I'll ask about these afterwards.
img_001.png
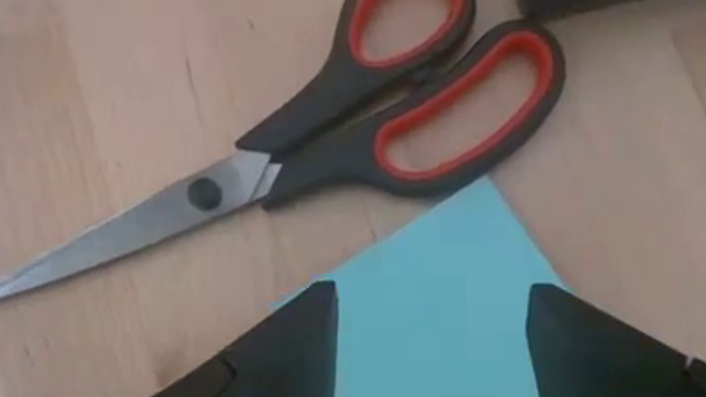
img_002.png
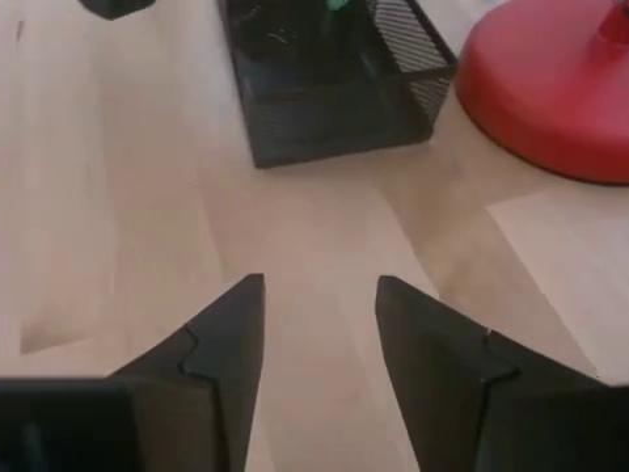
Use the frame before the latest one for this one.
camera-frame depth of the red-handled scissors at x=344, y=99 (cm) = 18
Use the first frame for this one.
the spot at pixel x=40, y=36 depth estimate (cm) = 20
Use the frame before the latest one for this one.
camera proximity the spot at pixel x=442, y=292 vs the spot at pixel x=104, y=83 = spot at pixel x=442, y=292
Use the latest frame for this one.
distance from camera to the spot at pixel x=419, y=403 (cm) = 8
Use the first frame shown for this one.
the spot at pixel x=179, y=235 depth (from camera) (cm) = 18
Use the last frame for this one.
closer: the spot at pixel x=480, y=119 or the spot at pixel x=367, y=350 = spot at pixel x=367, y=350
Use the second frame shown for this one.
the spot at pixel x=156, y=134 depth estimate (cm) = 25
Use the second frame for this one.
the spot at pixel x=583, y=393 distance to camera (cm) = 5
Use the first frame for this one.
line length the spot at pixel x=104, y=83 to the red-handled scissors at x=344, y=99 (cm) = 8
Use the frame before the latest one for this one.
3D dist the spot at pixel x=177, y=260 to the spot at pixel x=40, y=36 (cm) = 9
